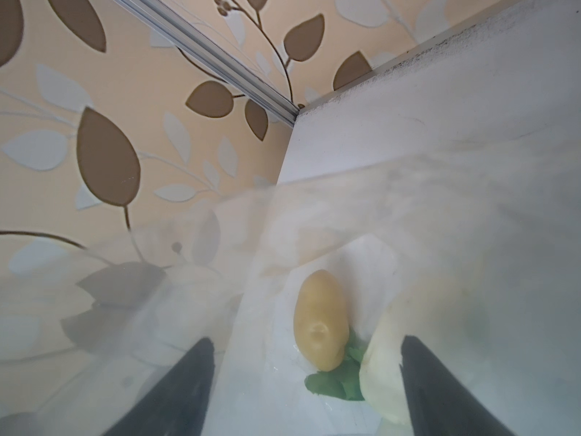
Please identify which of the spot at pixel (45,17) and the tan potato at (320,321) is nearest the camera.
the tan potato at (320,321)

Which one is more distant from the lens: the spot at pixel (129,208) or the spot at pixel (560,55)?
the spot at pixel (129,208)

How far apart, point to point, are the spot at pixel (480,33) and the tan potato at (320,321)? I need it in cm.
around 33.7 centimeters

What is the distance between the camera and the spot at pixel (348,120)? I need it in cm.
around 39.3 centimeters

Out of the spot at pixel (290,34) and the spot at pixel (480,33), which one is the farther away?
the spot at pixel (290,34)

